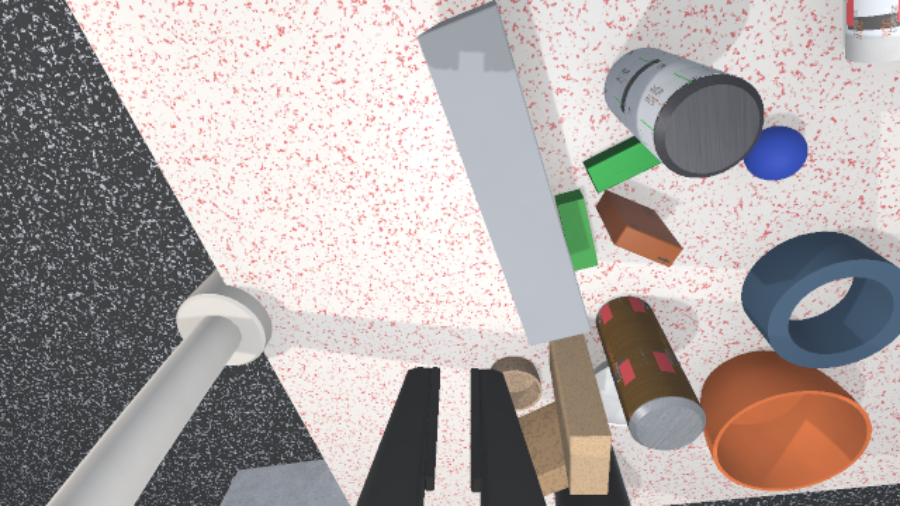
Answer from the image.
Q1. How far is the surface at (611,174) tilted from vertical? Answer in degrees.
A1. 90°.

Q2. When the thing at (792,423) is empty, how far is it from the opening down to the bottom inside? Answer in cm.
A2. 7 centimetres.

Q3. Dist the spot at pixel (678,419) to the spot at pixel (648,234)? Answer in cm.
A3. 13 centimetres.

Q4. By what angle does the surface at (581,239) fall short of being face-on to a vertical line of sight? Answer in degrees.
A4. 0°.

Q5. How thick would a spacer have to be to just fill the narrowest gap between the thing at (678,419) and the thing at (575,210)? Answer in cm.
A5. 5 centimetres.

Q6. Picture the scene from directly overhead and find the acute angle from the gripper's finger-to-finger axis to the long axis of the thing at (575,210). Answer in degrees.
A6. 71°.

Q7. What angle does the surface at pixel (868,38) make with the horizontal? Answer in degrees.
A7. 68°.

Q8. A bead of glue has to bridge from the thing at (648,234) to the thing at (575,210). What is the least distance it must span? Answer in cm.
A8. 1 centimetre.

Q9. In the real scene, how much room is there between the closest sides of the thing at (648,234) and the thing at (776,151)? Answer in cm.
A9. 7 centimetres.

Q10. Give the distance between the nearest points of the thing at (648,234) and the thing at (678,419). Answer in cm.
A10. 7 centimetres.

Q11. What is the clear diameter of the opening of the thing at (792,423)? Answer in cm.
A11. 12 centimetres.

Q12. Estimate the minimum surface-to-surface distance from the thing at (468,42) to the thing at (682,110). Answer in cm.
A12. 6 centimetres.

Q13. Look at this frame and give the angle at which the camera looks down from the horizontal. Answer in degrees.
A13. 61°.

